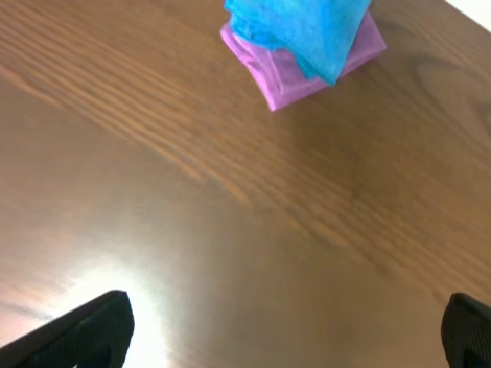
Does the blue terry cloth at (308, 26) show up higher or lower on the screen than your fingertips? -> higher
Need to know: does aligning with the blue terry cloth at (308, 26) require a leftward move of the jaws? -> no
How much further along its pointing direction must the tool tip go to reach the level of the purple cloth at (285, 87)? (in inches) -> approximately 11.7 in
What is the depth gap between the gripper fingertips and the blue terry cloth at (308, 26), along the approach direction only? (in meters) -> approximately 0.284 m
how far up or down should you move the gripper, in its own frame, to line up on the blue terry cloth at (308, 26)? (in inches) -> 2.7 in up
